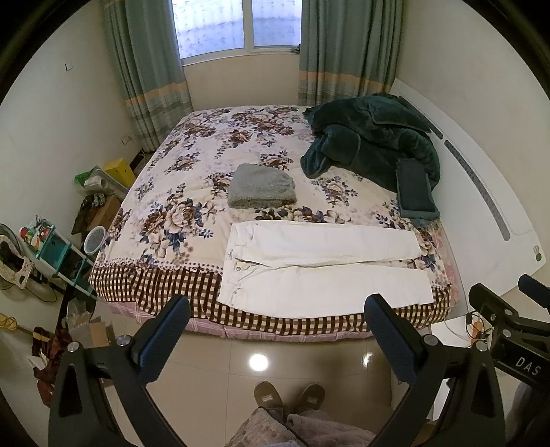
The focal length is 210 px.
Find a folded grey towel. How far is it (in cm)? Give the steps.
Location: (261, 187)
Edge pixels: (229, 186), (295, 186)
Apparent size = 295 - 229 = 66 px
True size: about 30.3 cm
Distance from the camera = focal length * true size / apparent size = 210 * 30.3 / 66 = 96.4 cm
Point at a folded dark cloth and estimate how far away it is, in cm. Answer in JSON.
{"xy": [414, 189], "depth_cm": 90.3}
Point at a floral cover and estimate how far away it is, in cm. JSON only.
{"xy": [193, 193], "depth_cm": 101.2}
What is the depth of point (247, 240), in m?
0.844
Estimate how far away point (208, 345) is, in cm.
99.0
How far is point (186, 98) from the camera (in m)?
1.697
